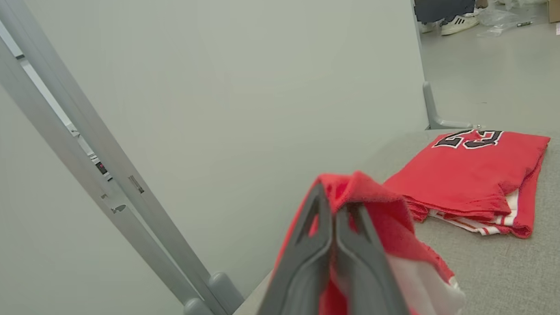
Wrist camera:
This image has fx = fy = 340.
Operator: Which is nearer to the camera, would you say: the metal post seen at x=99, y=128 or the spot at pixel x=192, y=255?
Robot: metal post seen at x=99, y=128
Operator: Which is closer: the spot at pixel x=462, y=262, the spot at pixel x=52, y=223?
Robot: spot at pixel x=462, y=262
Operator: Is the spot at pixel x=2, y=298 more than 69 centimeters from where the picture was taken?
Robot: No
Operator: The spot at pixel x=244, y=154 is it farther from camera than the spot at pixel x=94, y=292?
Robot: Yes
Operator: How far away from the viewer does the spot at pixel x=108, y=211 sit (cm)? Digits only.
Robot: 55.0
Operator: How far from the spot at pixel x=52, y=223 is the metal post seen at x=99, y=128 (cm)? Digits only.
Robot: 15.3
